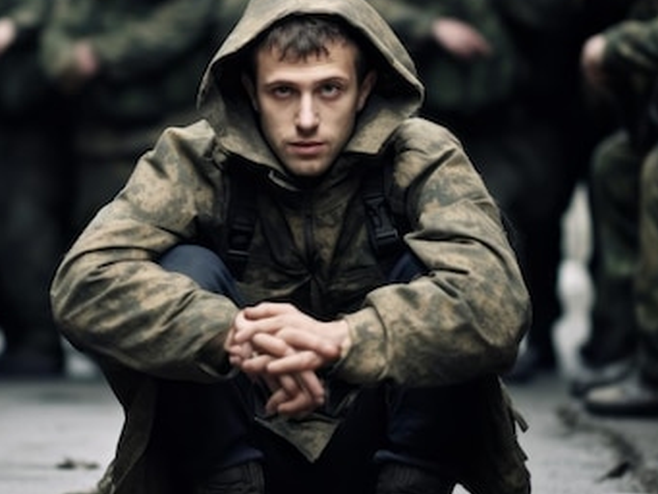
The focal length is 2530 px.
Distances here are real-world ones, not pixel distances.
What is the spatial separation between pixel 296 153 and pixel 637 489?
212 centimetres

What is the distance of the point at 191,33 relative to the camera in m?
11.5

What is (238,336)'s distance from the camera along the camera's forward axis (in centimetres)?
487

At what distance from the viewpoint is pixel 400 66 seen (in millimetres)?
5432

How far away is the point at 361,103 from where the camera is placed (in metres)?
5.50

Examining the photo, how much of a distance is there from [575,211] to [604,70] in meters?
18.1

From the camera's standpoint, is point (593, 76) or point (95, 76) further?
point (95, 76)

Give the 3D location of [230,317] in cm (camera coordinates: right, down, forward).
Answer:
(-19, 14, 495)

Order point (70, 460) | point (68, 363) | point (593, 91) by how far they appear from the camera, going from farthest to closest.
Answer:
point (68, 363) > point (593, 91) > point (70, 460)

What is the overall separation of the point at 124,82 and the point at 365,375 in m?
6.85

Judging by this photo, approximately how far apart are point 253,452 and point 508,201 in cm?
608

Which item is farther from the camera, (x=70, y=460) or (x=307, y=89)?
(x=70, y=460)

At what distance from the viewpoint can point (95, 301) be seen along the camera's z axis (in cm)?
511

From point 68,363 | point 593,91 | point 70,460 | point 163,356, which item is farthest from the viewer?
point 68,363

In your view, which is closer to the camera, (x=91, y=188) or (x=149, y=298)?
(x=149, y=298)

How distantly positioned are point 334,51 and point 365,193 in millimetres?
314

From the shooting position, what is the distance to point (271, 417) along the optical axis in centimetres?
530

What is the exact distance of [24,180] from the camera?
1197cm

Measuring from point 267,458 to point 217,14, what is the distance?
20.6 ft

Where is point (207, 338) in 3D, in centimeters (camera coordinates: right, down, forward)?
(-24, 18, 493)

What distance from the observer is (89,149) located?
11.8 metres

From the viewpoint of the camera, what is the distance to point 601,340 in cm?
1096

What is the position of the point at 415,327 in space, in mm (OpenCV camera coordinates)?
(169, 156, 4942)
